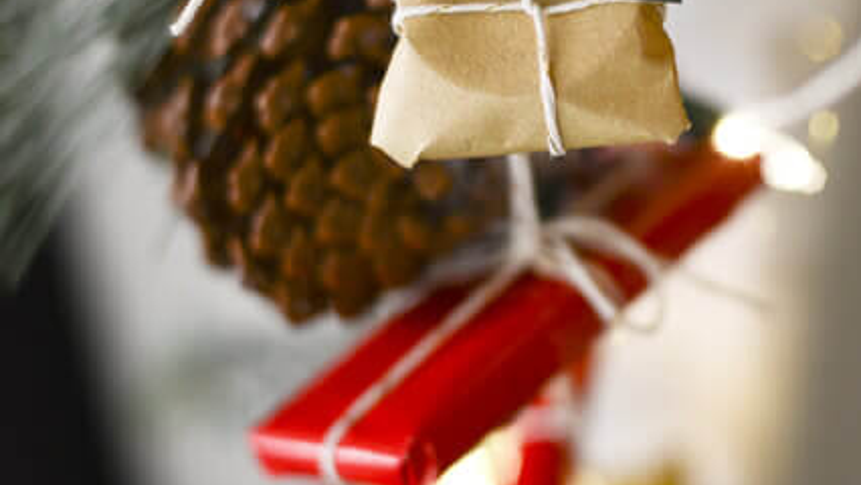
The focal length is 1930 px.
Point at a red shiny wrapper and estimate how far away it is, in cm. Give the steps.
Location: (490, 342)
Edge pixels: (271, 471), (756, 164)
Size in pixels = √((756 - 271)² + (471 - 164)²) = 574 px
Real size ≈ 10.5 cm
Distance = focal length · real size / size in pixels = 1930 · 10.5 / 574 = 35.3 cm
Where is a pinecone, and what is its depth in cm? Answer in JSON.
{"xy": [306, 130], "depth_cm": 34.4}
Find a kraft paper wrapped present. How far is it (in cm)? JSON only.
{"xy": [498, 49], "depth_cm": 30.2}
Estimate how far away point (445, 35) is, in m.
0.301
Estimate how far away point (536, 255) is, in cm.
36.9
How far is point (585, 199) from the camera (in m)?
0.385
